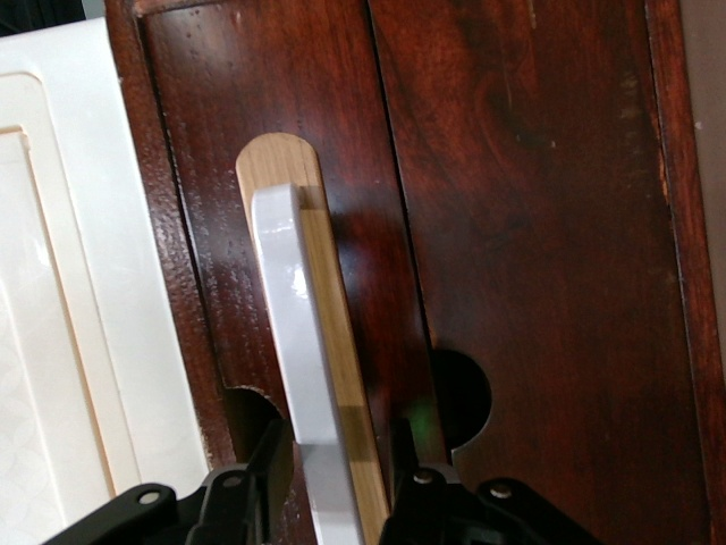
Q1. what depth is pixel column 73, row 33 at
[inches] No need to be exact. Format: JSON
A1. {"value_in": 6}

Q2. What's the camera's distance to pixel column 565, row 444? [inches] No need to be exact. Format: JSON
A2. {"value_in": 7}

Q3. Could you estimate how far pixel column 490, row 168 is from the camera? [inches] No need to be exact. Format: JSON
A3. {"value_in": 6}

Q4. Camera-to-pixel column 664, row 363 range? [inches] No need to be exact. Format: JSON
A4. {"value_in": 7}

Q5. Using depth, how far is pixel column 664, row 363 from pixel column 490, row 168? [inches] No need to be exact. Format: JSON
A5. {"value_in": 4}

Q6. distance from camera to pixel column 119, row 359? [inches] No need to be exact. Format: JSON
A6. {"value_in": 7}

Q7. Distance of pixel column 582, row 34 from the lens? [inches] No need to be exact. Format: JSON
A7. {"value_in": 6}

